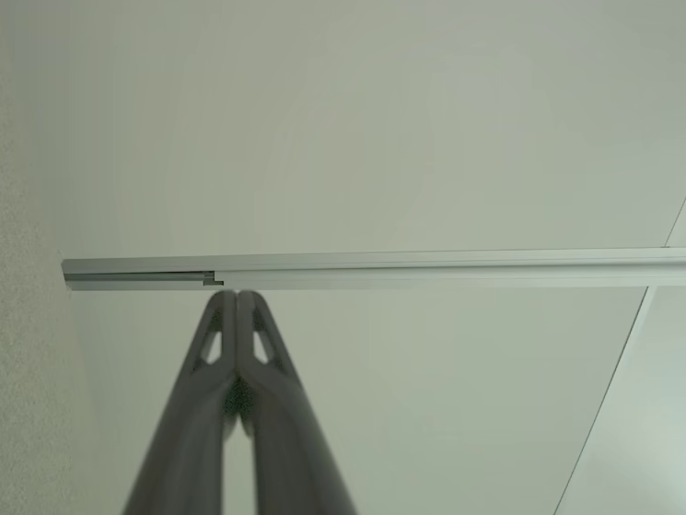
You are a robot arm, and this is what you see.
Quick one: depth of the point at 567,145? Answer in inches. 29.2 inches
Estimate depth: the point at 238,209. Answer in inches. 26.3 inches
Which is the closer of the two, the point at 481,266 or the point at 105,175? the point at 105,175
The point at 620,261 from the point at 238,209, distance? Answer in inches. 24.6 inches
